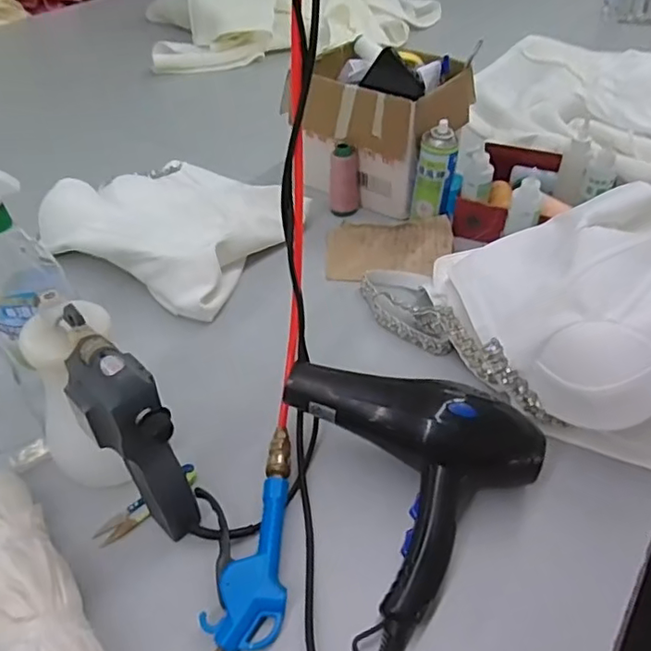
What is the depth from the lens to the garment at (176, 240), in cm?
84.2
